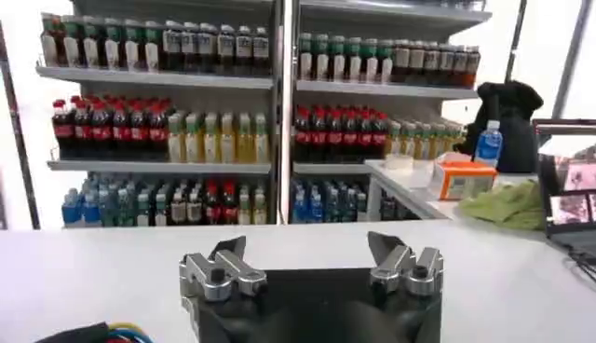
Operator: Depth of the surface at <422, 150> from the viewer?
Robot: around 1471 millimeters
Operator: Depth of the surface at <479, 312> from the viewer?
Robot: around 400 millimeters
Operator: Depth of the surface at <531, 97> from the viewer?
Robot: around 1260 millimeters
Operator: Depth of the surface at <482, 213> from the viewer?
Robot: around 701 millimeters
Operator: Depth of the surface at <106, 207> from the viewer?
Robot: around 1308 millimeters
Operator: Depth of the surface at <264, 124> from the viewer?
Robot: around 1353 millimeters
